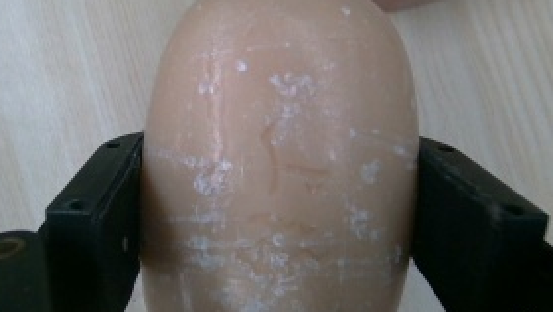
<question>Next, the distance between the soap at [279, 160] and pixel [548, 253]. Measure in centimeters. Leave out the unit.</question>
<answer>4.3</answer>
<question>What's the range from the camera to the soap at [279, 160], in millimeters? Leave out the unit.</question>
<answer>69</answer>
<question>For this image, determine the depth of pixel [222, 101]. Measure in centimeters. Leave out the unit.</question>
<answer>6.9</answer>
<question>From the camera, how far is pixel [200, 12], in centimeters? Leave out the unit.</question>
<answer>7.5</answer>
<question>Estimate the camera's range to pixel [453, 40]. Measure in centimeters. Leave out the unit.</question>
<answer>17.5</answer>
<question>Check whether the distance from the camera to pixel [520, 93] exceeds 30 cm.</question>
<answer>No</answer>
